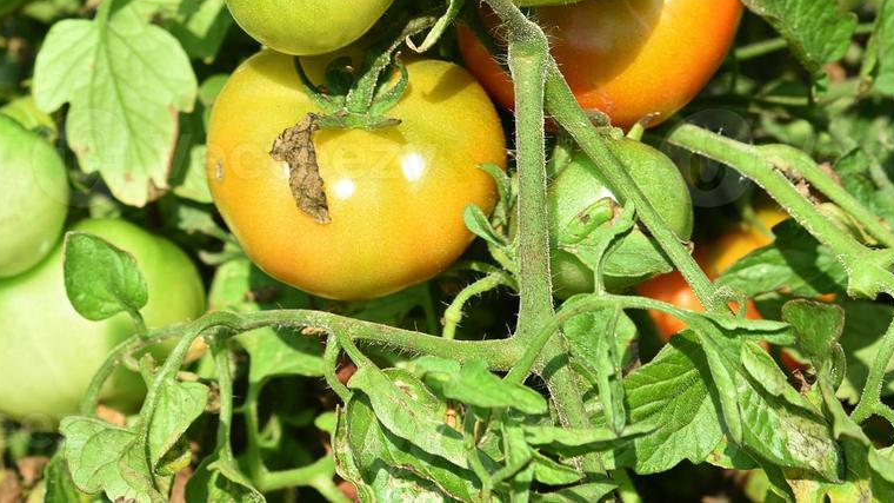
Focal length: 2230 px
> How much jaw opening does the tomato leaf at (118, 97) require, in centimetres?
Looks like 4.0cm.
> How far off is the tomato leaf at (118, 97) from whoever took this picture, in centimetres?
59.3cm from the camera.
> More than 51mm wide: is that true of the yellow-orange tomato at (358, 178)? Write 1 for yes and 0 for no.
1
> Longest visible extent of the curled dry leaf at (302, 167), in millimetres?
Around 24mm, longest side.
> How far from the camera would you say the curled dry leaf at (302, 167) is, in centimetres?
It's roughly 54.3cm from the lens.
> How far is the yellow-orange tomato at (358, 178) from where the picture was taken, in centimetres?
Around 55.2cm.
